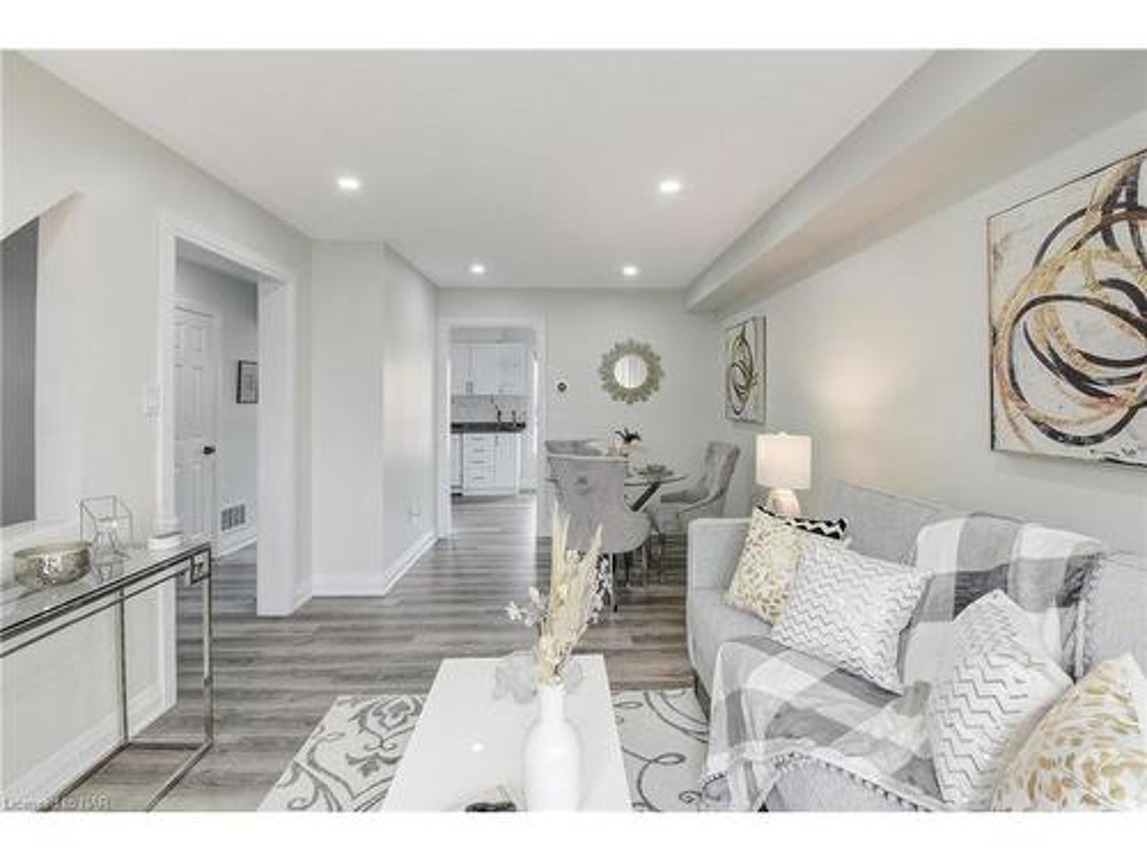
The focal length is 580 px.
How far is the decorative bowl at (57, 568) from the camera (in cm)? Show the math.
Edges: (13, 570), (91, 559)
Actual size ≈ 23.9 cm
Size in the image = sqrt((91 - 13)^2 + (570 - 559)^2) = 79 px
Depth = focal length * actual size / size in the image = 580 * 23.9 / 79 = 175.5 cm
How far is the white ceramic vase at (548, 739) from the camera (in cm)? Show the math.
Edges: (552, 682), (551, 811)
Actual size ≈ 27.5 cm
Size in the image = sqrt((552 - 551)^2 + (811 - 682)^2) = 129 px
Depth = focal length * actual size / size in the image = 580 * 27.5 / 129 = 123.6 cm
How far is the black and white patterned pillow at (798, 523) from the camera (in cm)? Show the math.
Edges: (754, 512), (847, 531)
Actual size ≈ 38.9 cm
Size in the image = sqrt((847 - 754)^2 + (531 - 512)^2) = 95 px
Depth = focal length * actual size / size in the image = 580 * 38.9 / 95 = 237.5 cm
